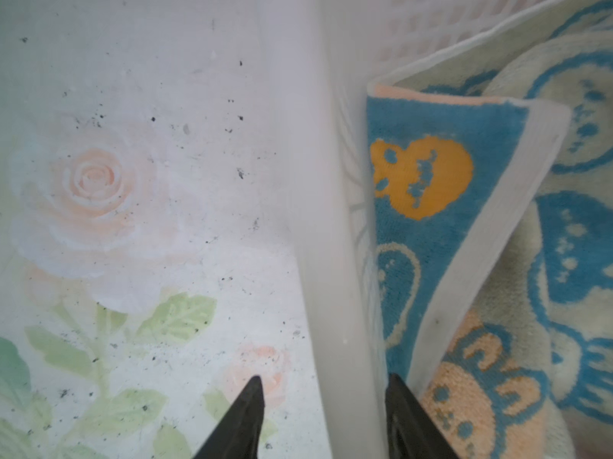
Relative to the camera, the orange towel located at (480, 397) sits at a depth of 0.107 m.
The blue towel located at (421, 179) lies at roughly 0.110 m from the camera.
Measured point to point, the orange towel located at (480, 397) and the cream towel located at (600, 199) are 0.099 m apart.
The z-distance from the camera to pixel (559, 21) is 0.123 m.
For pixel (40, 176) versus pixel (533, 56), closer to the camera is pixel (533, 56).
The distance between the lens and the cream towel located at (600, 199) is 0.107 m.
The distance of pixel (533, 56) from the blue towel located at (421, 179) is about 0.068 m.
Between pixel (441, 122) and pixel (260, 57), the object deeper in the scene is pixel (260, 57).
